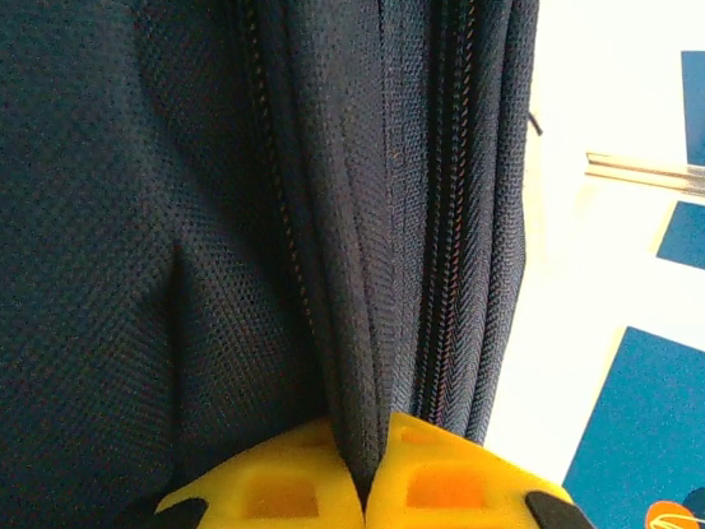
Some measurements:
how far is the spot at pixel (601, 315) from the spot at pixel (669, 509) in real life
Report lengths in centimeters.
26.4 centimeters.
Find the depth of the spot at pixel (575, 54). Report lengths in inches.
23.8 inches.
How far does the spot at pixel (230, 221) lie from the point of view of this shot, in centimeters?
6.9 centimeters.
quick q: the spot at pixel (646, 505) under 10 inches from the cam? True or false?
False.
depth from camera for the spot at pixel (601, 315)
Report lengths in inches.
29.6 inches.
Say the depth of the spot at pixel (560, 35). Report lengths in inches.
23.0 inches.
